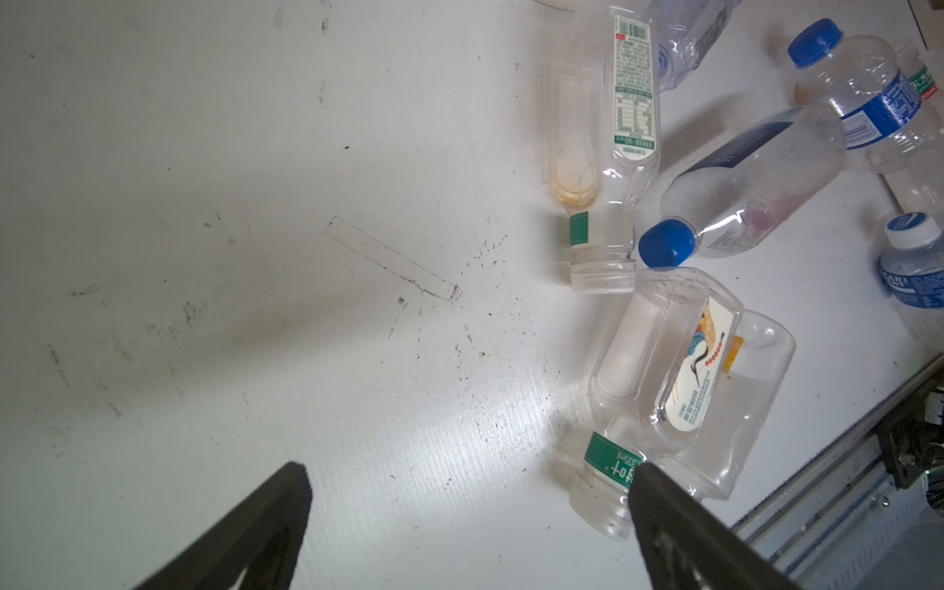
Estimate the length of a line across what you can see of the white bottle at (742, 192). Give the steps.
True span ≈ 6.4 cm
Edges: (715, 151), (769, 232)
Span in pixels = sqrt((769 - 715)^2 + (232 - 151)^2) = 97 px
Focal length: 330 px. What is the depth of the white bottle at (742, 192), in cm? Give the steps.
Distance = focal length * true span / span in pixels = 330 * 6.4 / 97 = 21.8 cm
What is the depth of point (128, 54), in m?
0.166
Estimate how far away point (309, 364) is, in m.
0.187
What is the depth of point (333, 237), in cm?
19.2
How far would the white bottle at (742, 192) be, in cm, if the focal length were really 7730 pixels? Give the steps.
Distance = focal length * true span / span in pixels = 7730 * 6.4 / 97 = 510.0 cm
